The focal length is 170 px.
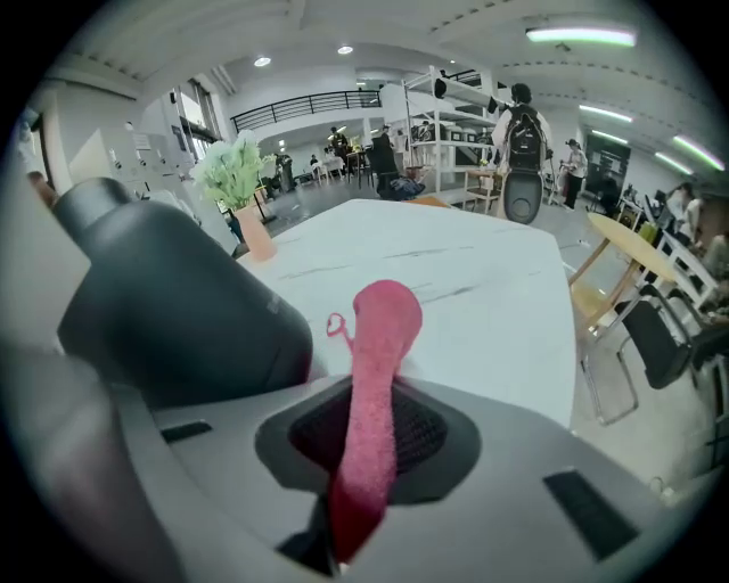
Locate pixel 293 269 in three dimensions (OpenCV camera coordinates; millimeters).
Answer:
(-159, -42, 336)

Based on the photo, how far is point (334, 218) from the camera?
0.535 meters

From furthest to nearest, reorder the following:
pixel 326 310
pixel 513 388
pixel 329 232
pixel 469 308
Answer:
1. pixel 329 232
2. pixel 326 310
3. pixel 469 308
4. pixel 513 388

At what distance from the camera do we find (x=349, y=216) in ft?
1.703

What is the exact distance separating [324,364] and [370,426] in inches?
4.41

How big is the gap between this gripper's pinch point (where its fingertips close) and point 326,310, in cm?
14.5

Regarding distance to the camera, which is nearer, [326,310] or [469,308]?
[469,308]

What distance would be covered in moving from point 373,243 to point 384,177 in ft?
6.705

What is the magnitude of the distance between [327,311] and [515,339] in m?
0.242

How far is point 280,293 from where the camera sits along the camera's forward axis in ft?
0.932

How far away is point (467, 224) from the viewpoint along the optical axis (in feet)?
1.232

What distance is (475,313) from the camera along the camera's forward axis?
0.197 metres

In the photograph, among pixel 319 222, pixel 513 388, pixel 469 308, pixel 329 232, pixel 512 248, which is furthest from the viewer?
pixel 319 222

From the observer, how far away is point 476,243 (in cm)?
31.3

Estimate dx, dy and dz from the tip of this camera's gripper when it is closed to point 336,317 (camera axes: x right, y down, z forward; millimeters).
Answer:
(-39, -16, 121)

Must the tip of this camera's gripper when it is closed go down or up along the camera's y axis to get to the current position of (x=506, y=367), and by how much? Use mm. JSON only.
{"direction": "down", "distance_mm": 28}

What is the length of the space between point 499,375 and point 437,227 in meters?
0.340

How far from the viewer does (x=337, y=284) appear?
279mm

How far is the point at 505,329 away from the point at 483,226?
0.302 meters

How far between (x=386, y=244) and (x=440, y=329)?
0.725 feet

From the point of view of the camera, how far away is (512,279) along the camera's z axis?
0.744ft

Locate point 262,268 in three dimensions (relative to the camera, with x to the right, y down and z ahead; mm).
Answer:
(-253, -50, 363)

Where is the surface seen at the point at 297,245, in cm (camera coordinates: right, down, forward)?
(-18.9, -11.5, 42.0)

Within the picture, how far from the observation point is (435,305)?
21.6 centimetres

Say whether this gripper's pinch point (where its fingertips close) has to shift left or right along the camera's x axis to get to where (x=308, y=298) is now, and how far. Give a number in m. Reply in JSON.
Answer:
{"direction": "left", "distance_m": 0.092}

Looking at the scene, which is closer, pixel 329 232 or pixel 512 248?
pixel 512 248

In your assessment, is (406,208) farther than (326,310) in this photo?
Yes
